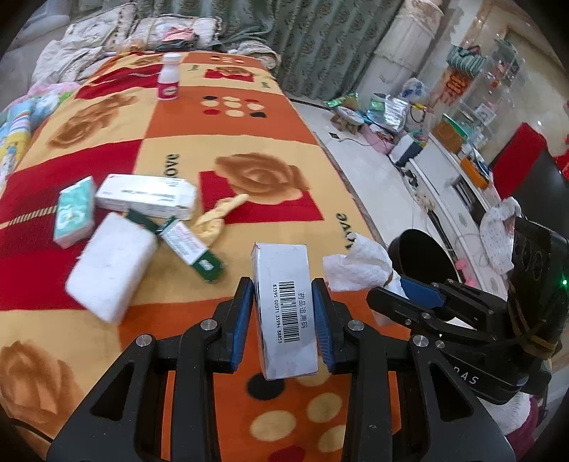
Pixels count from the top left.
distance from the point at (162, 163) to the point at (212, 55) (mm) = 800
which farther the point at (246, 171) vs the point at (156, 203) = point at (246, 171)
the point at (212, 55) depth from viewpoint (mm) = 681
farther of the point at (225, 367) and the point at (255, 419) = point at (255, 419)
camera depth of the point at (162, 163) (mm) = 262
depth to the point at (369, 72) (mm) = 1705
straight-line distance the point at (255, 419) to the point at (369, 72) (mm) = 2597
